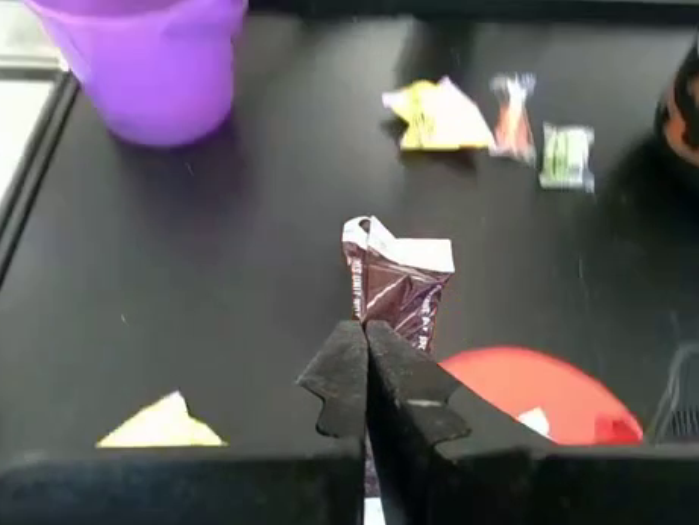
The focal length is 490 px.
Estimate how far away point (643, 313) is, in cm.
32.1
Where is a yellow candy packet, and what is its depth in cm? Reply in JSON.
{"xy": [438, 111], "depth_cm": 37.8}
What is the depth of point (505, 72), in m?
0.45
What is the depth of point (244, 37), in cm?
47.2
